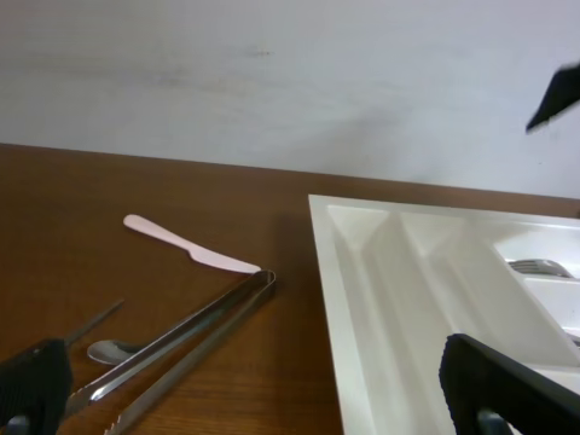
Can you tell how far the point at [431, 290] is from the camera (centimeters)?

~32.8 cm

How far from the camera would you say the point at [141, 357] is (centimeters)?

~27.9 cm

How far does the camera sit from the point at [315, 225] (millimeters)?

~394 mm

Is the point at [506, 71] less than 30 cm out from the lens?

no

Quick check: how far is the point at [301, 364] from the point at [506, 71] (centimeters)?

~50.8 cm

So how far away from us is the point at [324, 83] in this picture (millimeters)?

~573 mm

